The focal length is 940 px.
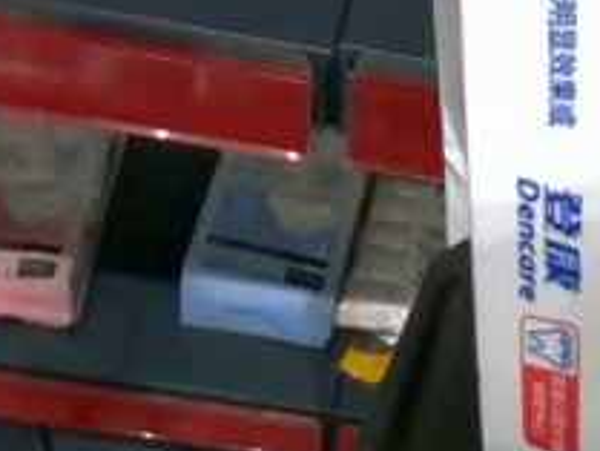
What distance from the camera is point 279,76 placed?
1.271 feet

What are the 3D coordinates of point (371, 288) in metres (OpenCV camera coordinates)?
(0.056, 0.051, 0.752)

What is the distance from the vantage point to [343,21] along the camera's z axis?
1.293 feet

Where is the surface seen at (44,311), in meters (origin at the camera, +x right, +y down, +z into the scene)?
(-0.191, 0.069, 0.777)

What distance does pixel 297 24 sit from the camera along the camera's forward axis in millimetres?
392

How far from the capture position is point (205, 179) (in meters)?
0.848

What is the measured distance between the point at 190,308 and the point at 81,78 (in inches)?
15.25

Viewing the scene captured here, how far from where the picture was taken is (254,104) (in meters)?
0.396

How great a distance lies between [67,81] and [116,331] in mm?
410

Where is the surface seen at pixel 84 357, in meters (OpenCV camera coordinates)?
(-0.164, 0.106, 0.782)

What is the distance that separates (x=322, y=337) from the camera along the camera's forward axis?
2.482 ft

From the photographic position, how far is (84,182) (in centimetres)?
82.2

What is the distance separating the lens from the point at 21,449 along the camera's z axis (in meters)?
1.130

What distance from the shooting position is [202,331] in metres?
0.787
